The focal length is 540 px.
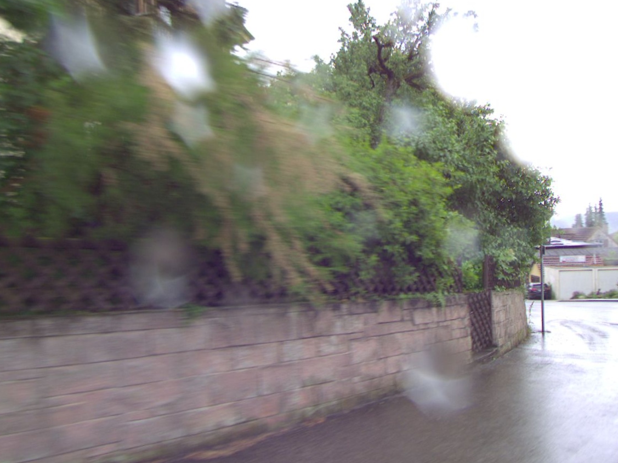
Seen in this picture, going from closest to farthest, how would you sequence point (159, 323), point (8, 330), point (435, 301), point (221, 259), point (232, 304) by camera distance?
point (8, 330)
point (159, 323)
point (221, 259)
point (232, 304)
point (435, 301)

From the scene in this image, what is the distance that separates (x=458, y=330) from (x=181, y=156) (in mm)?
5550

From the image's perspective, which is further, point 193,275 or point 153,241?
point 193,275

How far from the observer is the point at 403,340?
6288 millimetres

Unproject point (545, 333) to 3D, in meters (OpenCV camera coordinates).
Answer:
(5.71, 2.38, 12.98)

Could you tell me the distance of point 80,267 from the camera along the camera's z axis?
148 inches

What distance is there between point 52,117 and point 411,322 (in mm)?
4483

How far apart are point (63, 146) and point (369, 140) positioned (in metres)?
3.84

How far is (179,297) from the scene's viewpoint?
4.21 m

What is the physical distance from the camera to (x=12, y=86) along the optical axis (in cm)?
317

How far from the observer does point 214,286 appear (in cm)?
454

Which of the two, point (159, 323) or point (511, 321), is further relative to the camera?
point (511, 321)

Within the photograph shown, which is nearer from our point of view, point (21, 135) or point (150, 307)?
point (21, 135)

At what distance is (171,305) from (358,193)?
95.3 inches

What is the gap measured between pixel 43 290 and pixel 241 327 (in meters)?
1.58

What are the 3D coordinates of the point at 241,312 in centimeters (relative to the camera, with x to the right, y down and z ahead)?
(-57, 66, 459)

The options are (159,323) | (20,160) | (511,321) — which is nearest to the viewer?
(20,160)

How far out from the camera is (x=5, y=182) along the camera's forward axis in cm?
394

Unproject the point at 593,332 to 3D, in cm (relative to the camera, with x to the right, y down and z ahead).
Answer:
(651, 224, 1236)

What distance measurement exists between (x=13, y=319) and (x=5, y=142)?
1156 mm

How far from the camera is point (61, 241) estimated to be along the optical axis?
3.71 m

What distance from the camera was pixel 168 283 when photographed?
422cm

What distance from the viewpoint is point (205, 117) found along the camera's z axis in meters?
3.06
